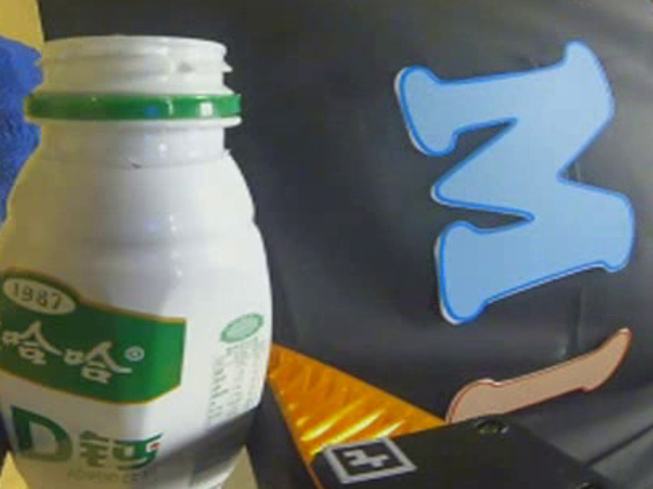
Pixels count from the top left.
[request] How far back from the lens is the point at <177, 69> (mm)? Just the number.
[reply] 78
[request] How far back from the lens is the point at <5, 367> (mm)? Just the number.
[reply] 81
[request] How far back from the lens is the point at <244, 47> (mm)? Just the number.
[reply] 473
